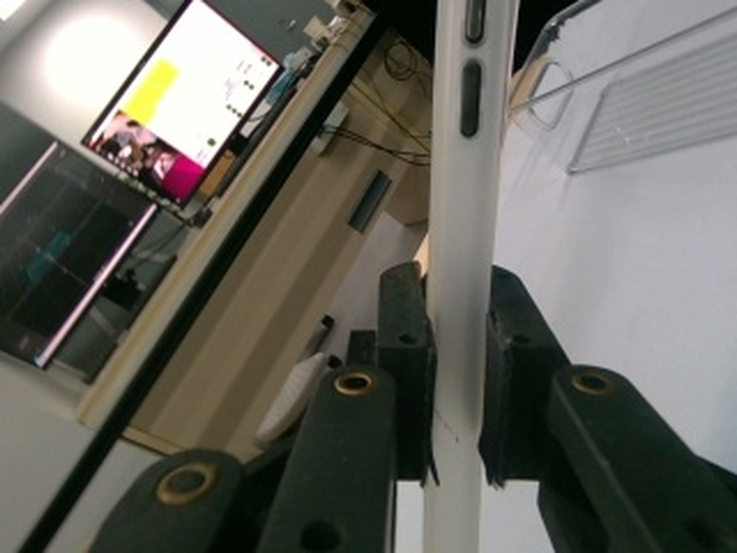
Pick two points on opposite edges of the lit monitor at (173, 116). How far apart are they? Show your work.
Real size ≈ 60.9 cm
Edge pixels: (130, 176), (238, 30)
Size in pixels = √((238 - 130)² + (176 - 30)²) = 182 px
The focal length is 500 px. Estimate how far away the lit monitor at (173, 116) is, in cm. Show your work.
Distance = focal length × real size / size in pixels = 500 × 60.9 / 182 = 167.3 cm
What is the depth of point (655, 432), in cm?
6.0
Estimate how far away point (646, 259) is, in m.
0.276
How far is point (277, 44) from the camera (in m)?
4.389
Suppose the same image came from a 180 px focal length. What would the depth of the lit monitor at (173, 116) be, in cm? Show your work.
Distance = focal length × real size / size in pixels = 180 × 60.9 / 182 = 60.2 cm
